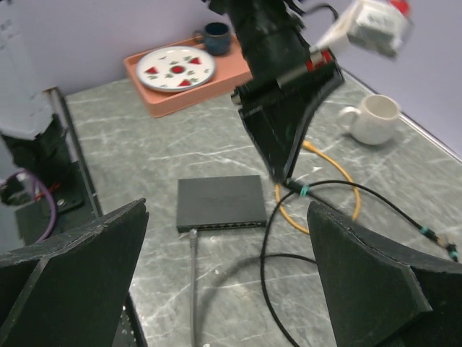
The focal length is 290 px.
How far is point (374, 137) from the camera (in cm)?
60.7
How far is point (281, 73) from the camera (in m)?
0.250
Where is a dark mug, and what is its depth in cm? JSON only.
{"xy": [215, 35], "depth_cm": 76.9}
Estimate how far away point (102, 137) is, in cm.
64.4
